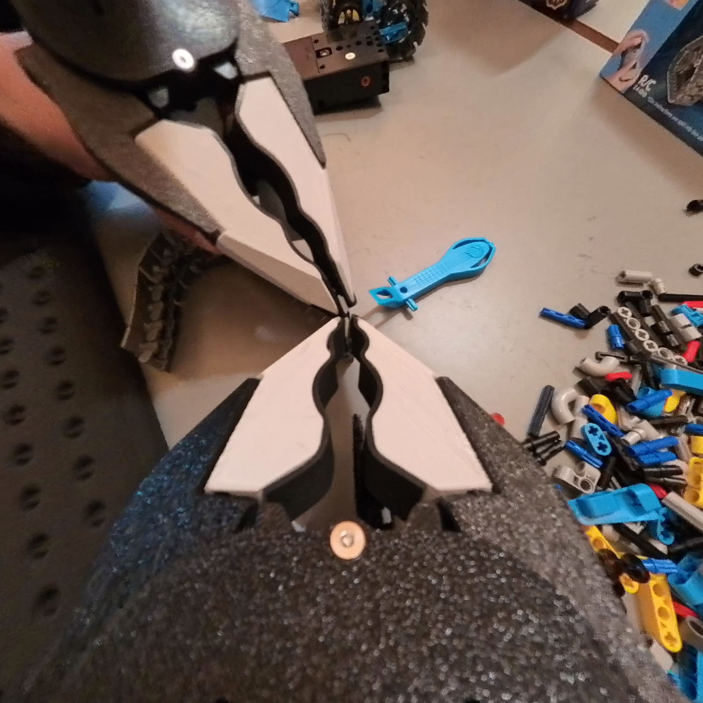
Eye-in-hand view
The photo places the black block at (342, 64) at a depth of 23.8 centimetres.
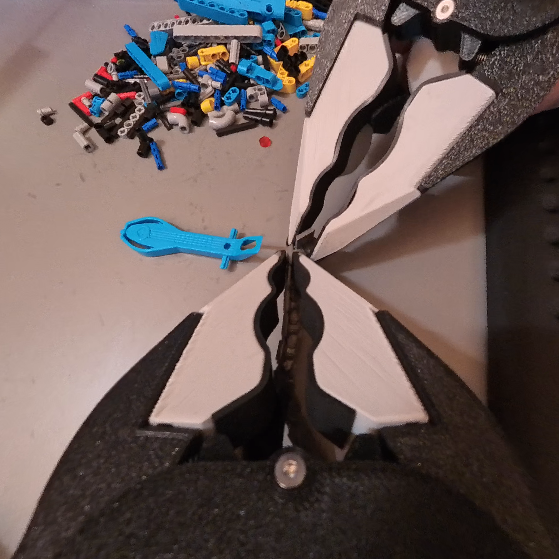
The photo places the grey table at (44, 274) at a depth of 19.8 centimetres.
